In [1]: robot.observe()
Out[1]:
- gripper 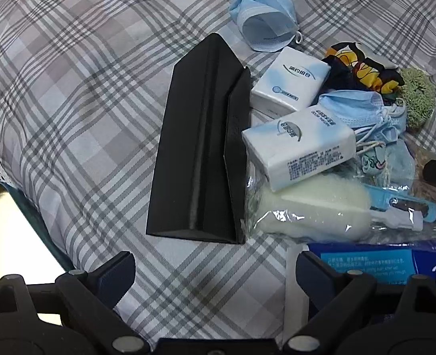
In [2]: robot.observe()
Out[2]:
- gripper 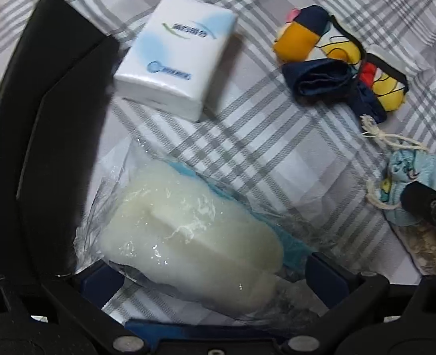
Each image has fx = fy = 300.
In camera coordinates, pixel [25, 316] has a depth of 63 millimetres.
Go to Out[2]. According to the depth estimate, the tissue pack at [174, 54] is 149 millimetres from the camera.
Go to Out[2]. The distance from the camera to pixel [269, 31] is 198 millimetres.
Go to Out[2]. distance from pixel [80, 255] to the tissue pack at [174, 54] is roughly 122 millimetres
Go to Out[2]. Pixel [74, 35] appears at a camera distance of 135 millimetres.
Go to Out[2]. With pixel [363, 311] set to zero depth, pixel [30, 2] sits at 97 millimetres.
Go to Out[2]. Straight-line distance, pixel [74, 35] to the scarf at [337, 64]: 146 millimetres.
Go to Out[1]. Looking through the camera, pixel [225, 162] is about 209 millimetres away.
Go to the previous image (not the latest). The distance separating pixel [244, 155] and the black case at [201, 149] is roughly 57 millimetres.
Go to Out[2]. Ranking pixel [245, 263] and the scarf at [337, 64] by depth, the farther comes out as the scarf at [337, 64].
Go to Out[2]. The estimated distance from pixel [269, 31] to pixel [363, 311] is 192 millimetres.
